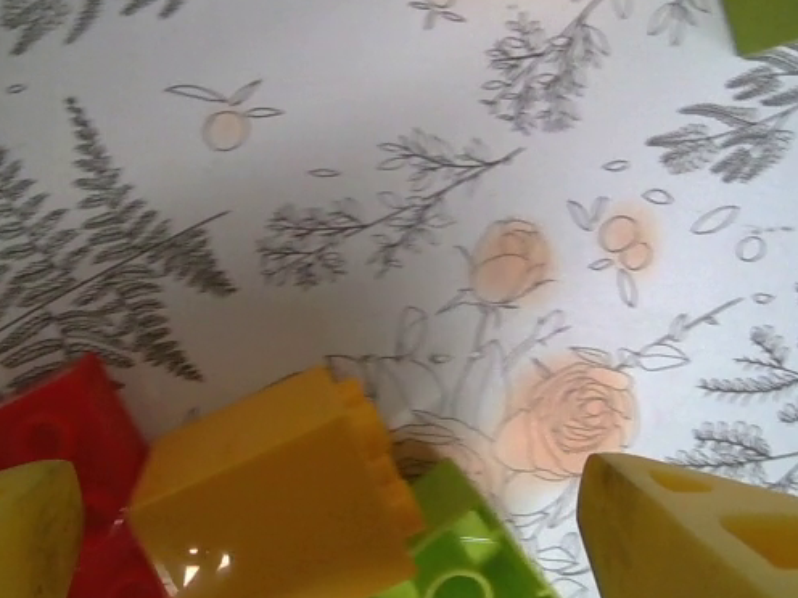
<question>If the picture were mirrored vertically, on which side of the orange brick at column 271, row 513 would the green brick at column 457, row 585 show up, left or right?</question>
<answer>Right</answer>
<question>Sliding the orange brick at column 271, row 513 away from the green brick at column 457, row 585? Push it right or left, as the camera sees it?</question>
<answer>Left</answer>
